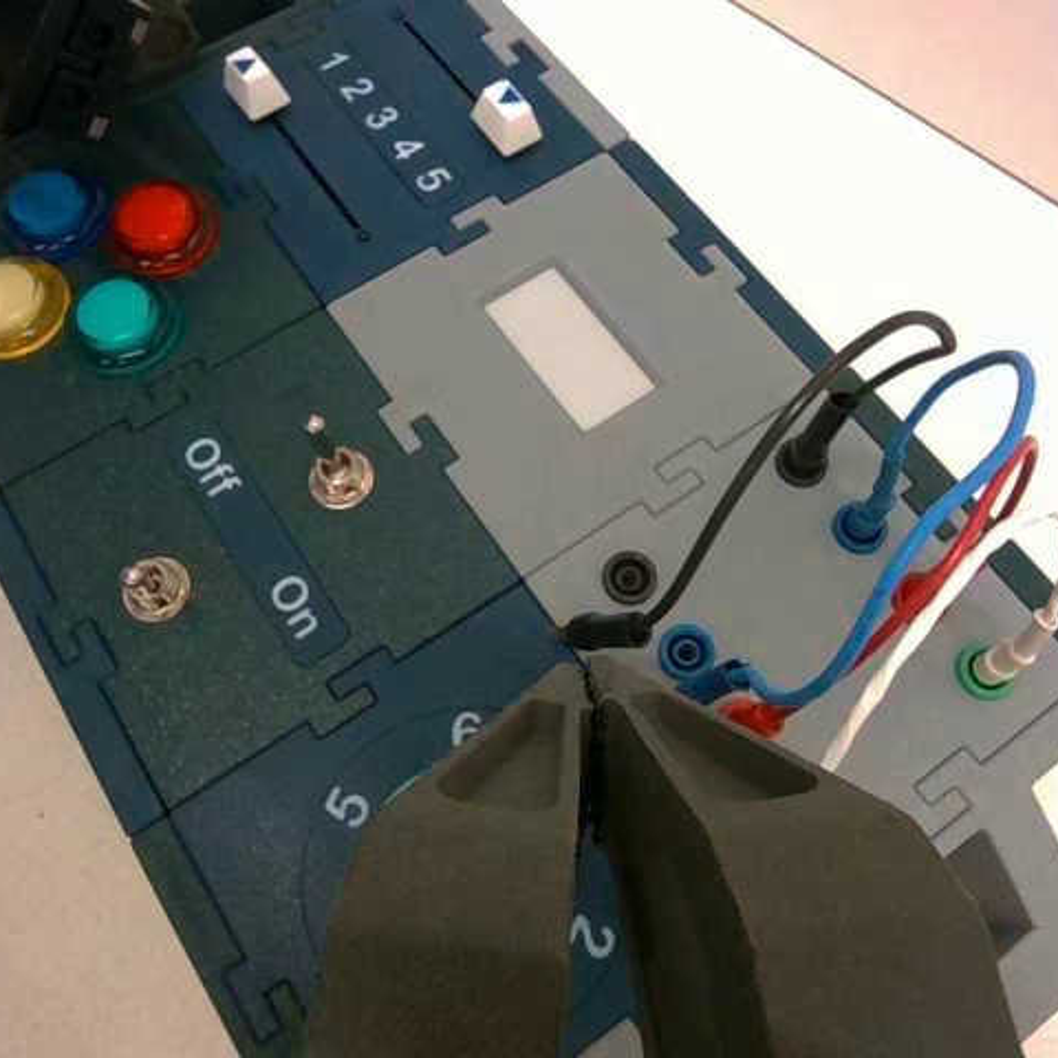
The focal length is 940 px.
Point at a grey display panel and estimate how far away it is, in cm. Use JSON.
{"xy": [567, 349], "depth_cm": 25.9}
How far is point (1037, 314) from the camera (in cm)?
35.8
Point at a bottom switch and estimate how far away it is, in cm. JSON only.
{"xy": [150, 585], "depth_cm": 23.2}
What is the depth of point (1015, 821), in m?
0.21
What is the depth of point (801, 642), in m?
0.23
